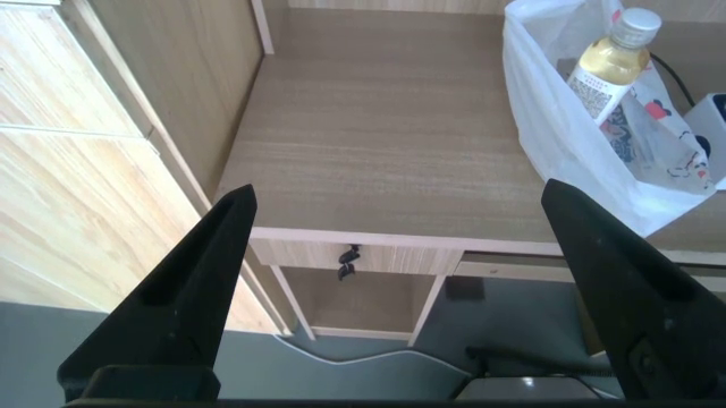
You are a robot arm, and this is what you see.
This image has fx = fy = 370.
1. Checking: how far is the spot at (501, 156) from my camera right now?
Maybe 48.5 cm.
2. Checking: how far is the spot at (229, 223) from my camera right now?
Maybe 10.7 cm.
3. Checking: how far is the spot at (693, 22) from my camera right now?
Maybe 67.2 cm.
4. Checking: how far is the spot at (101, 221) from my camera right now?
Maybe 50.7 cm.
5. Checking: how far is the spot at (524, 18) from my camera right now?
Maybe 47.4 cm.
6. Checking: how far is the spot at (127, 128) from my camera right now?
Maybe 33.7 cm.
